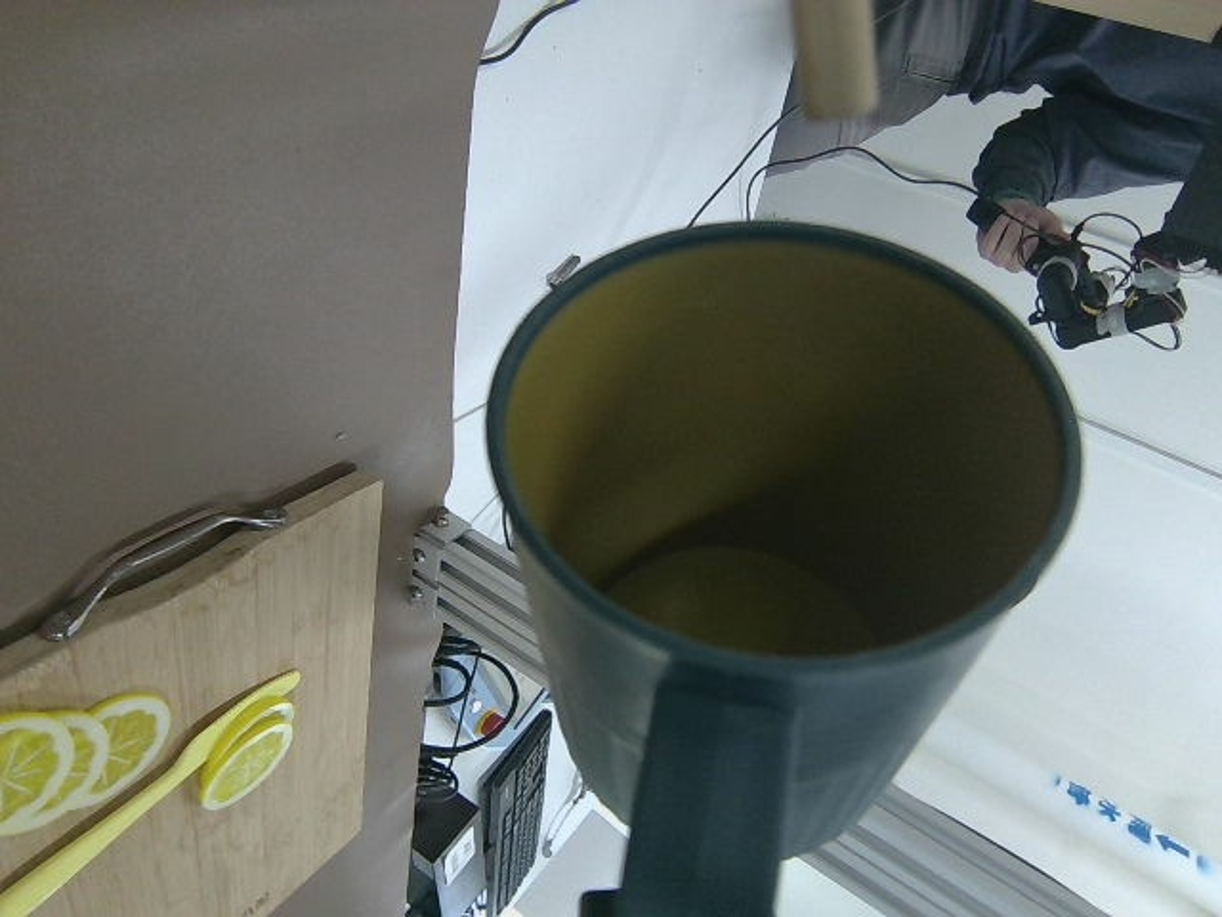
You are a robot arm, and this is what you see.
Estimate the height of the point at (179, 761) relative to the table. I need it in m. 0.019
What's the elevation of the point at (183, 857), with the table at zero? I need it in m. 0.015
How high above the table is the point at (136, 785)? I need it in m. 0.015
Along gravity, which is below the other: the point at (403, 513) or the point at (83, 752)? point at (403, 513)
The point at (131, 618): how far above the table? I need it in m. 0.015
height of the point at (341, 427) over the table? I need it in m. 0.000
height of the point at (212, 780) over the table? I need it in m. 0.026
